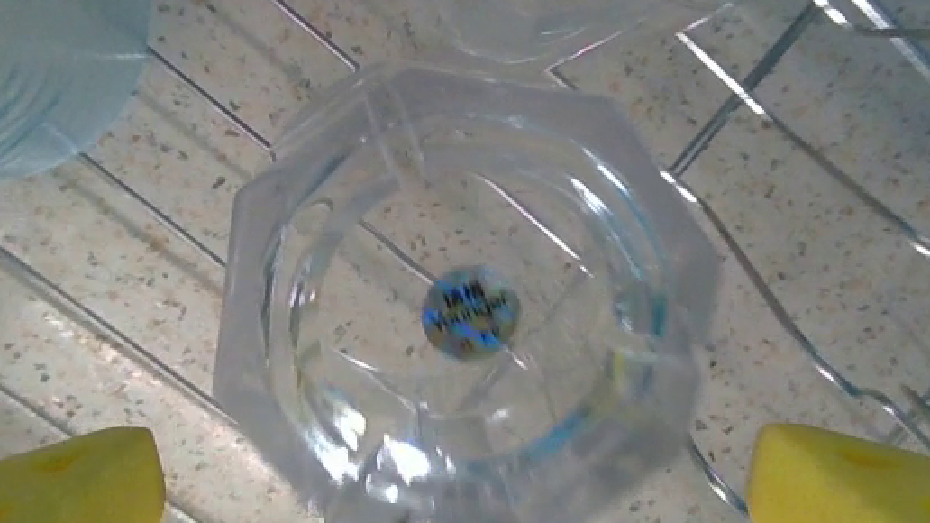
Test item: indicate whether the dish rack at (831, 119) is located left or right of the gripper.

Confirmed: right.

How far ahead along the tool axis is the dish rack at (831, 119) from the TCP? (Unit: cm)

13.8 cm along the approach axis.

